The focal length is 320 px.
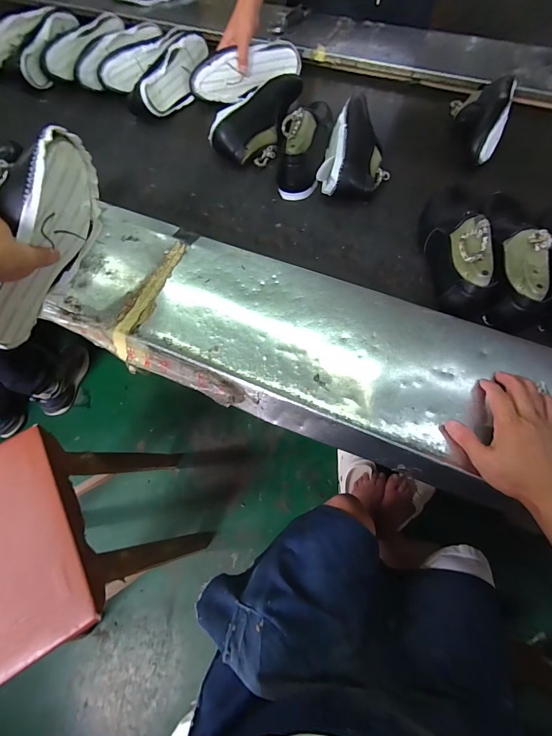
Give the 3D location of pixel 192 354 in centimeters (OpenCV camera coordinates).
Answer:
(-12.8, -2.1, 49.1)

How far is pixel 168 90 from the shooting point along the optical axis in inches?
30.74

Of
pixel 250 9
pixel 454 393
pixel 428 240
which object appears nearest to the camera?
pixel 454 393

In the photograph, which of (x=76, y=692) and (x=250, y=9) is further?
(x=76, y=692)

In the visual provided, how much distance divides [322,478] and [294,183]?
870mm

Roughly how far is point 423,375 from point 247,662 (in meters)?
0.45

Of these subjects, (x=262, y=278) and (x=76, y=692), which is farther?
(x=76, y=692)

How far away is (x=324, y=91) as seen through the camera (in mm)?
903

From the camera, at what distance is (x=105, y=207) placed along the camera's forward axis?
619 mm

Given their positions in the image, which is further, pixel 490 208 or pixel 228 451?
pixel 228 451

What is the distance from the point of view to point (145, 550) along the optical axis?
70.8 cm

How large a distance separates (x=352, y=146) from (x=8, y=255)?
0.60 metres

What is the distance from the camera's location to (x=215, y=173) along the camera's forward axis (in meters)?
0.71

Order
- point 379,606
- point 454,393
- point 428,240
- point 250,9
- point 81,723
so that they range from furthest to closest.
point 81,723
point 250,9
point 428,240
point 379,606
point 454,393

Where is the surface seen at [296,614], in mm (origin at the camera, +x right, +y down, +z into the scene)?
(30, 351, 457)

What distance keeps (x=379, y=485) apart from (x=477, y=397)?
0.64 metres

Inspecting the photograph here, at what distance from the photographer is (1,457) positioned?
0.61 metres

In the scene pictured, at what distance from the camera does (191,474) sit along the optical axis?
3.564ft

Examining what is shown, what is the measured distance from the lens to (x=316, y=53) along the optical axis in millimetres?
852

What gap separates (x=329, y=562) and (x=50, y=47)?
1360 mm

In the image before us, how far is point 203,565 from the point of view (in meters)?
0.97

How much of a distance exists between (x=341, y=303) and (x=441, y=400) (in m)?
0.20

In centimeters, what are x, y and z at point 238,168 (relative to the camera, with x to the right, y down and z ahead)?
(-8.4, -44.0, 71.1)
